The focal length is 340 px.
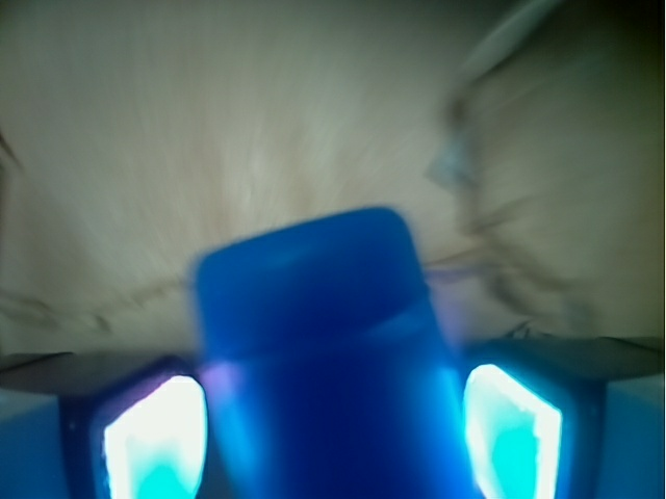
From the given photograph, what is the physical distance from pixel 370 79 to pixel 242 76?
0.100ft

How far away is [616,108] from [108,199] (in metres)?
0.128

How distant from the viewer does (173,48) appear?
8.0 cm

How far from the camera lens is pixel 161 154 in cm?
7.9

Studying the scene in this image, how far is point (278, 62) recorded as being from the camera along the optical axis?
0.080 meters

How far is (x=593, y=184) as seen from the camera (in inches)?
3.14

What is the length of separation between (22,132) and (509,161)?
0.120 meters

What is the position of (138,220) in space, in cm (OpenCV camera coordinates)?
(-4.2, -0.8, 7.9)

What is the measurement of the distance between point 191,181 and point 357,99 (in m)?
0.044

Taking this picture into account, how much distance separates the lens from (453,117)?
82 millimetres

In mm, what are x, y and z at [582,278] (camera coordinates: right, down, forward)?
(65, 6, 80)

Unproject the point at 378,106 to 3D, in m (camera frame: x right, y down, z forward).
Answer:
(0.015, -0.035, 0.081)

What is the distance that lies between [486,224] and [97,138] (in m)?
0.095

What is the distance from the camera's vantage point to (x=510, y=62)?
0.080 meters

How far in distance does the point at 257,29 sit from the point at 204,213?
0.046 m

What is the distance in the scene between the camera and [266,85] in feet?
0.262

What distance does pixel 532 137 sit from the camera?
0.263 feet

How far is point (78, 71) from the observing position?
0.079 meters
